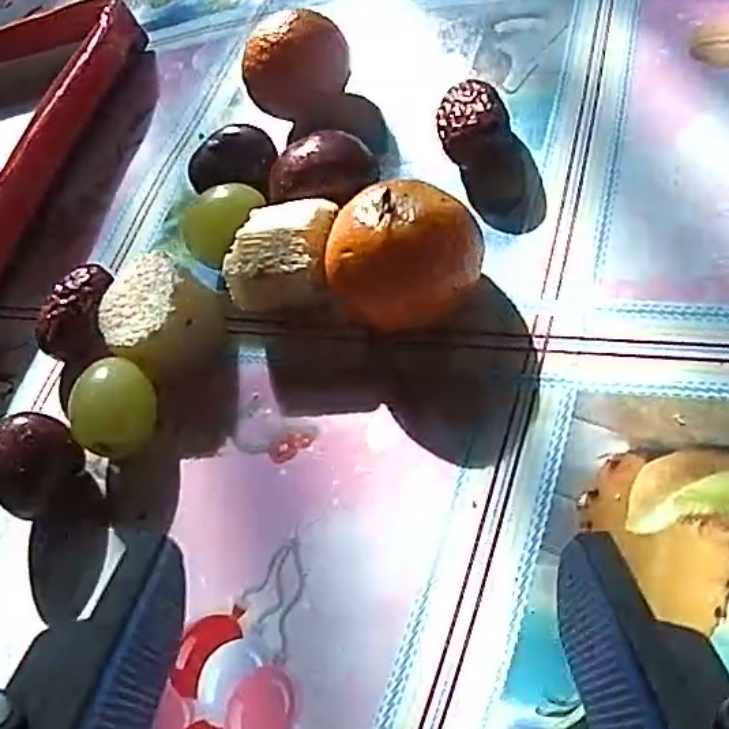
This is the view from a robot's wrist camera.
will need to grip the small orange at (x=402, y=259), how wide is it
Roughly 0.03 meters.
Compute the depth of the small orange at (x=402, y=259) in camera coordinates.
Roughly 0.18 meters.
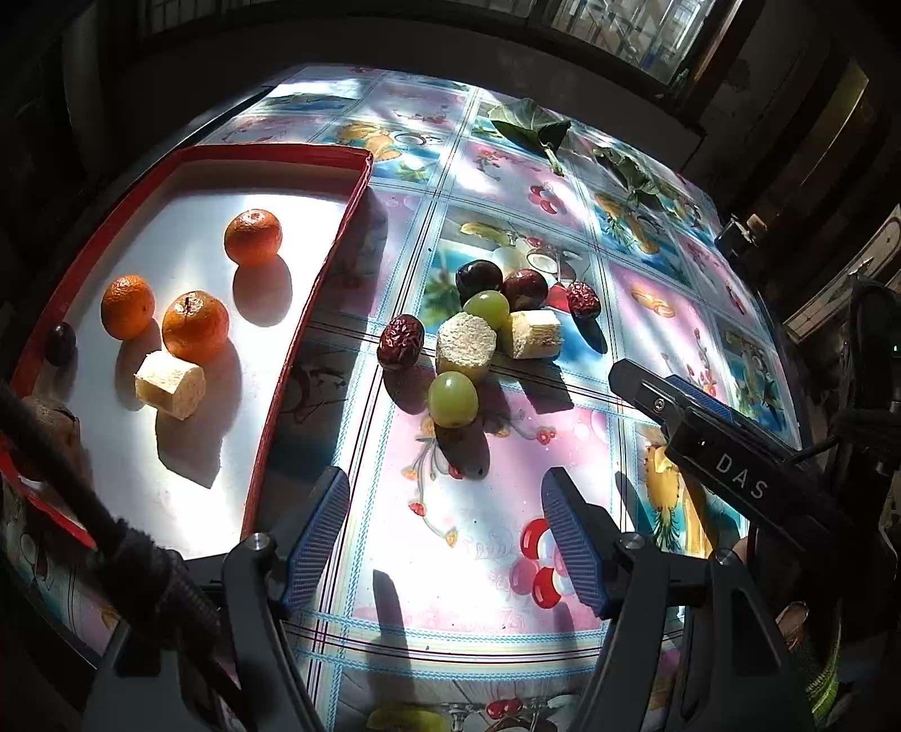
will need to grip the green grape at (x=451, y=392), how wide is it
Roughly 0.02 meters.
Compute the depth of the small orange at (x=195, y=321) in camera coordinates.
Roughly 0.12 meters.
